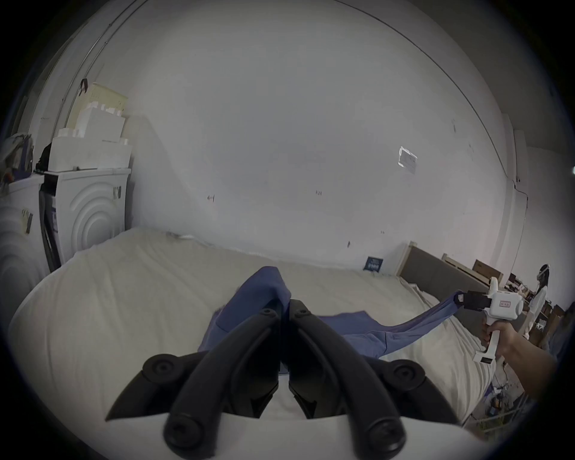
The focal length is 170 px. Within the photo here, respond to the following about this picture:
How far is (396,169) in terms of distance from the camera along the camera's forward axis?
1.068 m

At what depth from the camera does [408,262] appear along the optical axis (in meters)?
1.159

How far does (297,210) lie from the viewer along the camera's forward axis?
104.9 centimetres

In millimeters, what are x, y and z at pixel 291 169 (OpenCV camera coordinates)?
(22, -364, 978)

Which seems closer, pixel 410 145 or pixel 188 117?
pixel 188 117

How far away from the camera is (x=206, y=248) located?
829 millimetres

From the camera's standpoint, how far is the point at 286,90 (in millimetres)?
829

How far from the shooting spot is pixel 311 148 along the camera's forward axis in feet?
3.142

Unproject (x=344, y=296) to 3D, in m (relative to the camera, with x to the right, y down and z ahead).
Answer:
(0.276, 0.319, 0.759)

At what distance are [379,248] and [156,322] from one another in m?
1.416

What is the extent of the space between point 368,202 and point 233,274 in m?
0.981

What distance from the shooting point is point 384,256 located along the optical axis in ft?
4.116

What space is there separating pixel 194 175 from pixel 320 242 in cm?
91.8

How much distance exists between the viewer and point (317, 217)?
1081 mm

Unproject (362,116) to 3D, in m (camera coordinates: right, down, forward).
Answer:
(0.515, -0.792, 0.932)

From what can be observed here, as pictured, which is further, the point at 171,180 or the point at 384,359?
the point at 171,180

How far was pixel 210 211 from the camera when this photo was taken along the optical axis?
3.178 feet

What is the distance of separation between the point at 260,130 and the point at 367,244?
3.539 feet

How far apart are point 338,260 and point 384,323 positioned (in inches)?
24.96

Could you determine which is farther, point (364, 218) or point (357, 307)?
point (364, 218)

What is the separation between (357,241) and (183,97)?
157.9 centimetres

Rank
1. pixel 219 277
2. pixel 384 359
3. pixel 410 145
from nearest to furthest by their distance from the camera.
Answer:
pixel 384 359 → pixel 219 277 → pixel 410 145

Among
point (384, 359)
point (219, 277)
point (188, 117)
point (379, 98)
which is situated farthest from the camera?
point (379, 98)
